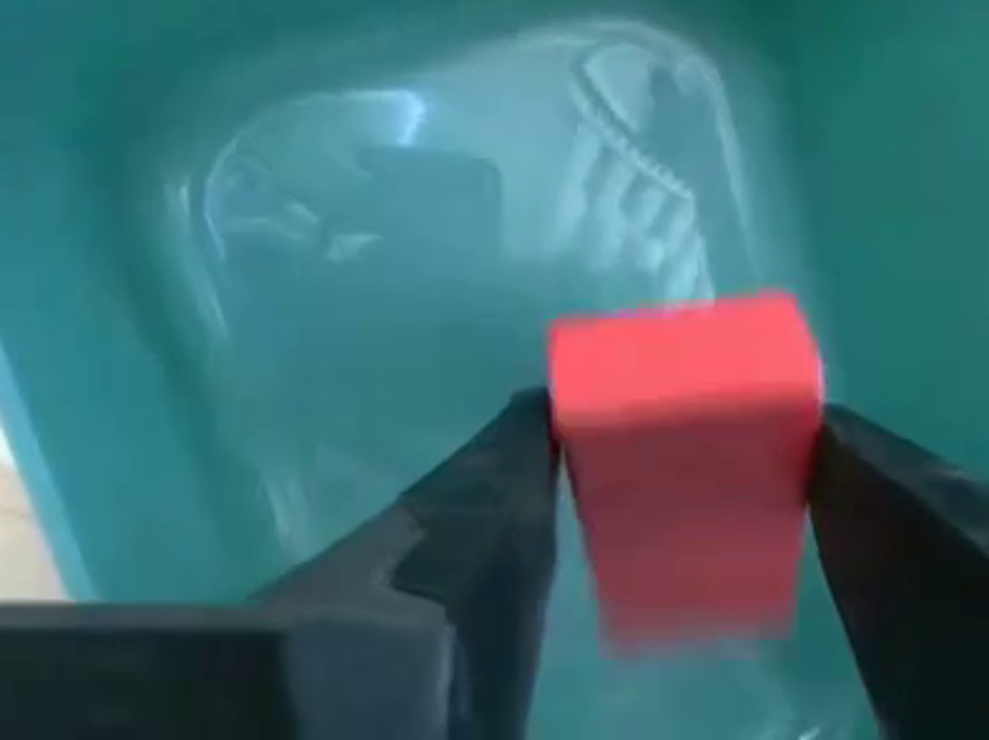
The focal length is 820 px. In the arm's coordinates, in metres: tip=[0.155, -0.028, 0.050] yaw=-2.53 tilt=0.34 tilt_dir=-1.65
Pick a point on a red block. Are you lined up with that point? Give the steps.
Red block: pixel (676, 427)
Spot straight below the gripper: (687, 431)
Error right in the image ≈ -0.007 m
Error up in the image ≈ 0.005 m
Image right, in the arm's axes = (cos(yaw), sin(yaw)) = (cos(-2.53), sin(-2.53)) = (-0.819, -0.574)
Image up, in the arm's axes = (-sin(yaw), cos(yaw)) = (0.574, -0.819)
Move = error right × image right + error up × image up = -0.007 × (-0.819, -0.574) + 0.005 × (0.574, -0.819) = (0.009, 0.000) m
New position = tip + move = (0.155, -0.028) + (0.009, 0.000) = (0.164, -0.028) m
Distance to move = √(0.009² + 0.000²) = 0.009 m
Lined up (within 0.02 m)? 0.009 < 0.02, so yes
